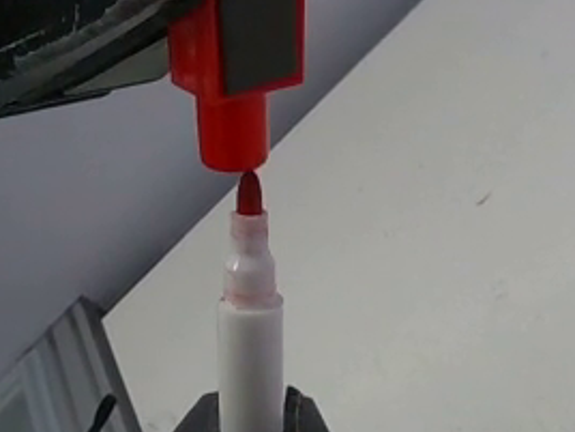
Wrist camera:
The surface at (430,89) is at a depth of 673 mm.
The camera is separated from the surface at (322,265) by 638 mm.
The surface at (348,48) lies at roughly 794 mm from the camera.
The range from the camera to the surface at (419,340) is 544 mm.
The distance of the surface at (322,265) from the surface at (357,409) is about 131 mm.
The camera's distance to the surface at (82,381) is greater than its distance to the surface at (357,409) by 193 mm.
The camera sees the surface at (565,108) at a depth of 578 mm.
